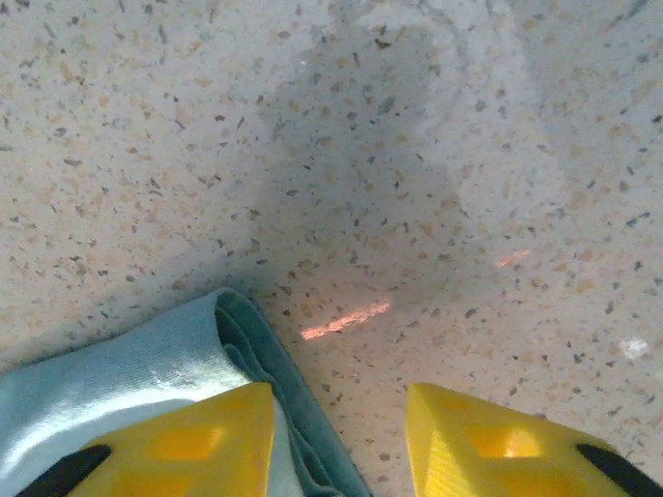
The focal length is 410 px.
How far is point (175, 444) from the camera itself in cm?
7.1

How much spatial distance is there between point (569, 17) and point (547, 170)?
0.103 ft

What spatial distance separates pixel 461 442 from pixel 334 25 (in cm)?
8.4

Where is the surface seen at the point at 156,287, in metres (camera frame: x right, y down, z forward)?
(-0.049, 0.010, 0.113)

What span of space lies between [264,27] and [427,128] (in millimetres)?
42

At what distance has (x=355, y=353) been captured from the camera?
0.117 metres

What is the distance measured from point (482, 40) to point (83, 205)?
104mm

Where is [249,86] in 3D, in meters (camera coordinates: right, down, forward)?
(-0.019, -0.038, 0.091)

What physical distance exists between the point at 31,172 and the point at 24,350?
0.193ft

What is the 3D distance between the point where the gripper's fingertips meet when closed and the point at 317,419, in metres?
0.038

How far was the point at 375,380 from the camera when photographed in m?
0.121

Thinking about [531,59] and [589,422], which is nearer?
[531,59]

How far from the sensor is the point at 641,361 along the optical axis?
4.43 inches

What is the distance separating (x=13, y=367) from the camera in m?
0.128

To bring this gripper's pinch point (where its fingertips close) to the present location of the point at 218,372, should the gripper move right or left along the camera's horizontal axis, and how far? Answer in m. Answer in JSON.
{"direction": "left", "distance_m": 0.031}

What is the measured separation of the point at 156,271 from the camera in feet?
0.364

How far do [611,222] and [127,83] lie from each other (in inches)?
4.71

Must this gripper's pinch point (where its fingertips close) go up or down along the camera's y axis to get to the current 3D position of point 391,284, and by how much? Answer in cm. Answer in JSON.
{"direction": "up", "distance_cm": 2.6}

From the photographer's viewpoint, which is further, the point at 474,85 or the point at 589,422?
the point at 589,422

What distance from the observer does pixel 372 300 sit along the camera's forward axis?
11.0 centimetres

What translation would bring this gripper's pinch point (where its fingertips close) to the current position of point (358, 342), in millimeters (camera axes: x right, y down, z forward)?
(6, -9, 23)

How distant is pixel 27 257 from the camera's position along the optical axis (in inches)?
4.41

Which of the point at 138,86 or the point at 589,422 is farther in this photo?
the point at 589,422

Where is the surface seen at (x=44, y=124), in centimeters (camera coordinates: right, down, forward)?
(-7.0, -3.1, 9.8)

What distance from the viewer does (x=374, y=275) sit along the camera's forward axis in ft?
0.352
